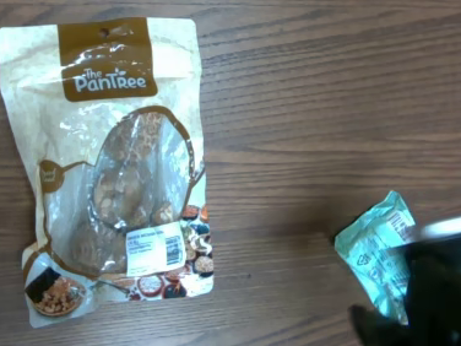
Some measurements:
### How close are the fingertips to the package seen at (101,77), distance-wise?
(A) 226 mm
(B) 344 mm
A

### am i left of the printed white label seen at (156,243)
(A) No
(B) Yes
A

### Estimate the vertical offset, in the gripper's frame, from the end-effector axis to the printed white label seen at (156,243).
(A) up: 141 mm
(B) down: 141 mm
B

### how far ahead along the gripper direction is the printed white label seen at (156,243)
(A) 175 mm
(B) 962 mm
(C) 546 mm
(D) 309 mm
A

